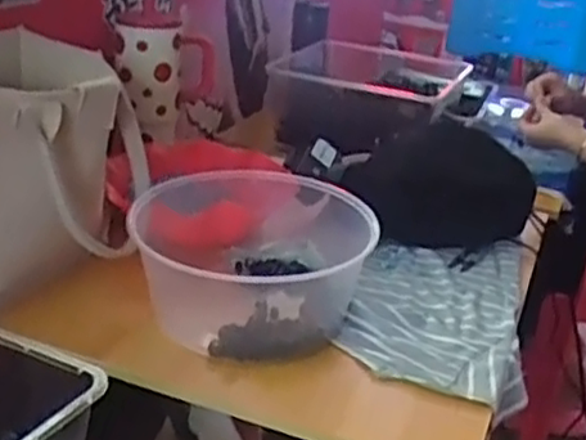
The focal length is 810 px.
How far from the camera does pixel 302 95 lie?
1434mm

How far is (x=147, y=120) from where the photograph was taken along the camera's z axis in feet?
3.596

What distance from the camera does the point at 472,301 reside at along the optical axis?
84.9 centimetres

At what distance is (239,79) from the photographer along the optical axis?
1.498 m

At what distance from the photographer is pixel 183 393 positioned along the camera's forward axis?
27.10 inches

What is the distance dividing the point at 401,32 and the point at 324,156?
1476 mm

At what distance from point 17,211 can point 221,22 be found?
29.33 inches

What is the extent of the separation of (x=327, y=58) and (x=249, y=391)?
3.542ft

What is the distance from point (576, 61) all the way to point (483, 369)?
6.723ft

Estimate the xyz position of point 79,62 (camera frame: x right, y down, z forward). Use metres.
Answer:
(-0.210, -0.155, 0.803)

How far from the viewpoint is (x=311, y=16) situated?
1.586 m

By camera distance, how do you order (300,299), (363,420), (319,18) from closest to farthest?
1. (363,420)
2. (300,299)
3. (319,18)

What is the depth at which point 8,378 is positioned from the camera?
72.4 cm

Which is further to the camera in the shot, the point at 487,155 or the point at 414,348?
the point at 487,155

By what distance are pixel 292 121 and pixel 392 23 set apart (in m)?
0.940

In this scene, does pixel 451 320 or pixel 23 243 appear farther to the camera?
pixel 451 320

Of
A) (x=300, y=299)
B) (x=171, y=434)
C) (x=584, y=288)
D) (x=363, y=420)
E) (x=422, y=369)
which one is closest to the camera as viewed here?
(x=363, y=420)

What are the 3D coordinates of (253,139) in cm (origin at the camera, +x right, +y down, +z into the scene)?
(-7.4, -15.2, 153.9)

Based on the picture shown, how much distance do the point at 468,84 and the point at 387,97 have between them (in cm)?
59.7

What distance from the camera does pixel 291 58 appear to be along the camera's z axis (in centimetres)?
166.0

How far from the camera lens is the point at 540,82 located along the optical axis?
1514 millimetres

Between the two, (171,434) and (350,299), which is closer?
(350,299)

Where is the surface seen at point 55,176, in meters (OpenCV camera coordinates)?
(-0.208, -0.038, 0.721)
